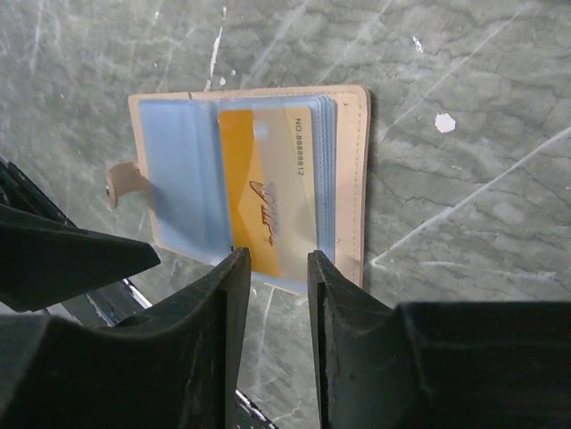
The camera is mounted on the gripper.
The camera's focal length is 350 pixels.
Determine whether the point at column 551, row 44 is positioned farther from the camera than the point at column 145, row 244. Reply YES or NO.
NO.
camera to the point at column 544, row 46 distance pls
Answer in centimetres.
Depth: 10.7 cm.
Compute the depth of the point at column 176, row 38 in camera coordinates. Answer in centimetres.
Around 19.0 cm.
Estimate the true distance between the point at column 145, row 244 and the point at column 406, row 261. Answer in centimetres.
About 12.8 cm.
